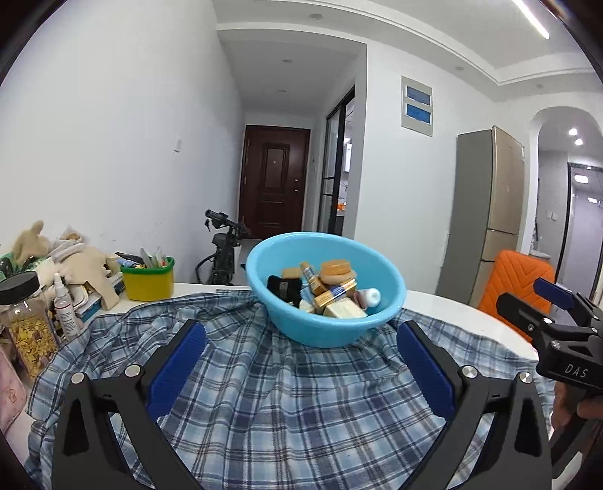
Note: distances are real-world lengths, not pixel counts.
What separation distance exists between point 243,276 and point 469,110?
306.5 cm

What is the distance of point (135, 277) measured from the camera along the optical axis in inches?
17.14

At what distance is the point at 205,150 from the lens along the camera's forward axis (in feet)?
5.81

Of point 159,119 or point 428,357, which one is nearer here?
point 428,357

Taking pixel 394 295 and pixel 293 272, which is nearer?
pixel 394 295

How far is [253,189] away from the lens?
13.415 feet

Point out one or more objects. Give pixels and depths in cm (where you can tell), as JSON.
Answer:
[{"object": "white cap", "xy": [371, 295], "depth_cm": 44.9}, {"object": "jar", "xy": [25, 320]}, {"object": "light blue bowl", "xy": [325, 332]}, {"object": "spray bottle", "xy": [64, 302]}, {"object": "blue plaid cloth", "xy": [286, 398], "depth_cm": 26.7}]

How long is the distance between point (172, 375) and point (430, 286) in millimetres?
2297

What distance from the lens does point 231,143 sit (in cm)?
283.1

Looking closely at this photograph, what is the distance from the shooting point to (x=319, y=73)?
208.6 centimetres

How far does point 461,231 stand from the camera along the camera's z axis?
5.368ft

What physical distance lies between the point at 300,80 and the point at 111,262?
2.94 metres

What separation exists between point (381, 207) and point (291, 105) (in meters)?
2.76

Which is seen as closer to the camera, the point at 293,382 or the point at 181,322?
the point at 293,382

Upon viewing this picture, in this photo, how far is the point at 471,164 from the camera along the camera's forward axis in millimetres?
1440

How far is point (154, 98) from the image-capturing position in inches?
29.22

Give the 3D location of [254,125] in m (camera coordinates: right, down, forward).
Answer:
(-0.870, -2.378, 3.741)

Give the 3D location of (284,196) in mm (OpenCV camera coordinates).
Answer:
(-308, -1069, 4199)
